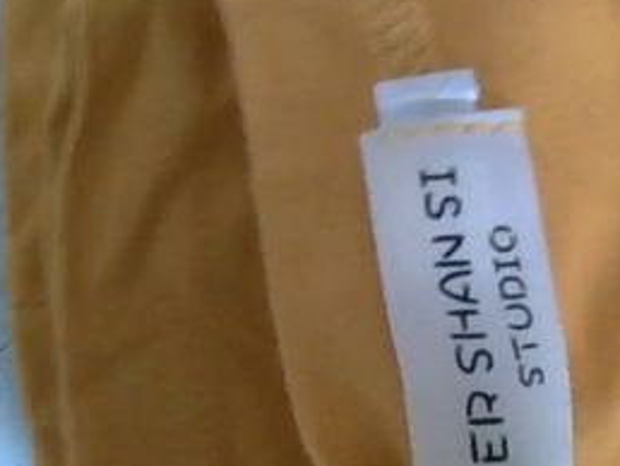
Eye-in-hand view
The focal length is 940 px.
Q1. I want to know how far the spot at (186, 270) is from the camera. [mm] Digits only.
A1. 142

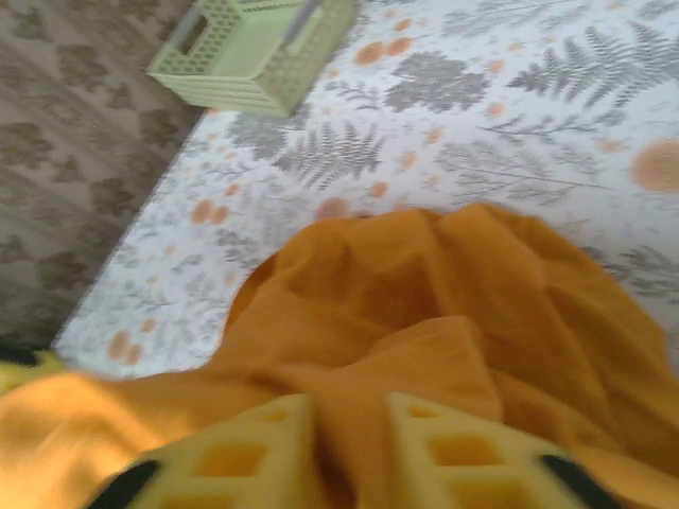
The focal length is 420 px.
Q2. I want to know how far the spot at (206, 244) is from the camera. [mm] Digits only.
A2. 529

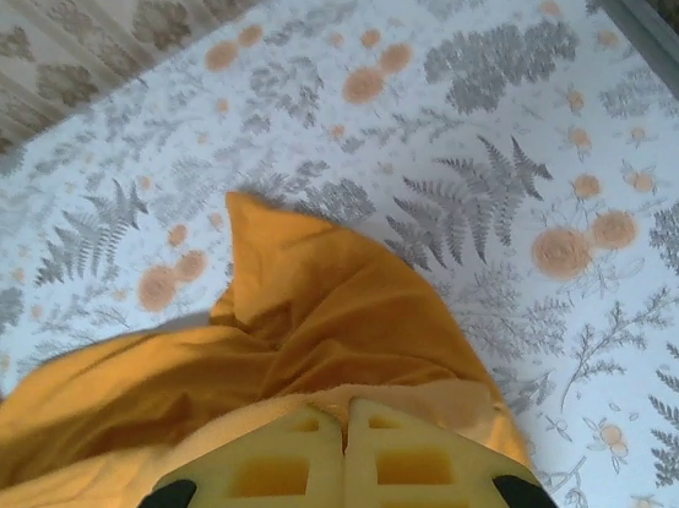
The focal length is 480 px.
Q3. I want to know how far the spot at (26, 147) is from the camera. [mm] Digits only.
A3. 591

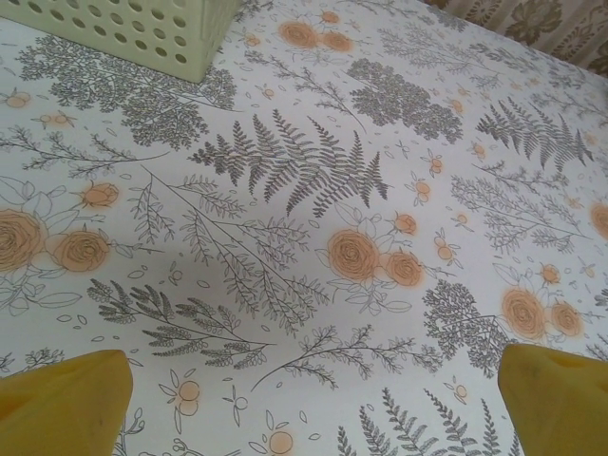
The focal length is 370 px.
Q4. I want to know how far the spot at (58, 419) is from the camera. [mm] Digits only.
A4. 70

